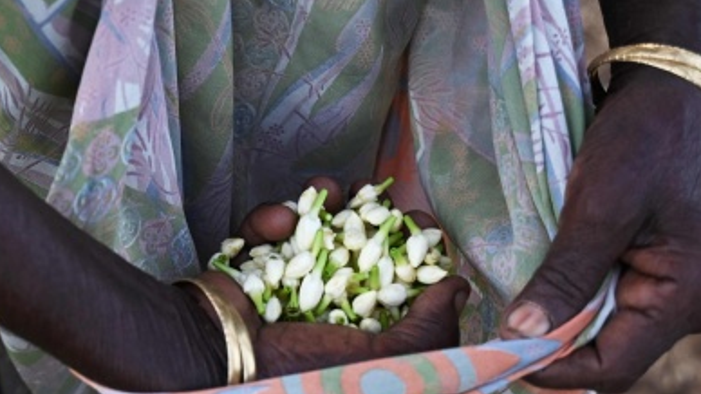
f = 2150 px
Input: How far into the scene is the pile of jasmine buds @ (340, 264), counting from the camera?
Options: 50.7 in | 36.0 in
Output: 36.0 in
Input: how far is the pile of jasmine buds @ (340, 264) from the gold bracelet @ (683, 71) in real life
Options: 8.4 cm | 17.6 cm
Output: 17.6 cm
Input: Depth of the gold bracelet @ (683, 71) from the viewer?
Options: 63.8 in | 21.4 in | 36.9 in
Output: 36.9 in
